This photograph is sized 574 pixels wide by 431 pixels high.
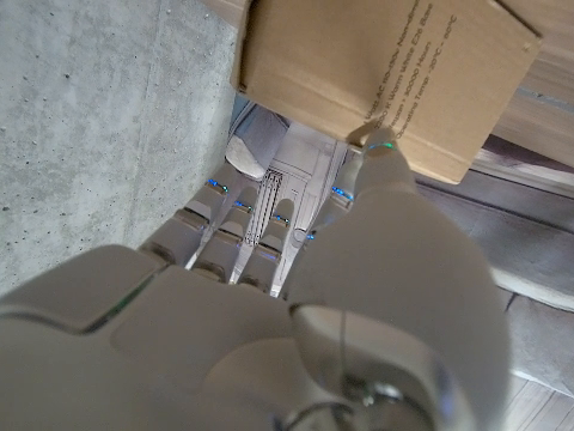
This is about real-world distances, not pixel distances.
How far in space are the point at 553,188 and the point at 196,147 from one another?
0.677 m

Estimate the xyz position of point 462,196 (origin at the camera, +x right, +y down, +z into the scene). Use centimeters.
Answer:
(33.4, -3.2, 49.7)

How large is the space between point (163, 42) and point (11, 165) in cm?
24.7

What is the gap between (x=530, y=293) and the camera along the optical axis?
0.462 metres

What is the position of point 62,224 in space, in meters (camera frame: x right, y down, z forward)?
(-0.324, 0.013, 0.393)

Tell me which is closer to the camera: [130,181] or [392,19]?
[392,19]

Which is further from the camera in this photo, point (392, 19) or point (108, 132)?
point (108, 132)

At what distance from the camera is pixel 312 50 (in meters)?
0.122

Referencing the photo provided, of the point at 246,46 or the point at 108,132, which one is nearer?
the point at 246,46

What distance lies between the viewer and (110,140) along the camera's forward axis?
1.325 feet

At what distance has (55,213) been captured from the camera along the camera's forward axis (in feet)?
1.238

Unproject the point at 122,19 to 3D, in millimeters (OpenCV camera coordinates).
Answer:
(-207, -227, 348)

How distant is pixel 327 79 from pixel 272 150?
16.68 inches

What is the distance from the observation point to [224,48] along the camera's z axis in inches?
20.78

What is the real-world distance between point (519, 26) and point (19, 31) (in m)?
0.409

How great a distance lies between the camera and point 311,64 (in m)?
0.124

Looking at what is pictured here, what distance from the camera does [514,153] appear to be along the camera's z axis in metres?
0.453

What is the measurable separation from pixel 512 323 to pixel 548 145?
31.2 centimetres

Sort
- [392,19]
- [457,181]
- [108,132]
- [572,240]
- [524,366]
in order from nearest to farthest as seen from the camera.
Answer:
[392,19]
[457,181]
[108,132]
[572,240]
[524,366]

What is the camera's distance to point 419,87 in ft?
0.438

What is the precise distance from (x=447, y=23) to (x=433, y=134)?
0.048 m

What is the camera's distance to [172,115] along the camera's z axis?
489mm

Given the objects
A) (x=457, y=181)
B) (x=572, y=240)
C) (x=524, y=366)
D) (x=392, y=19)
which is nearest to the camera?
(x=392, y=19)
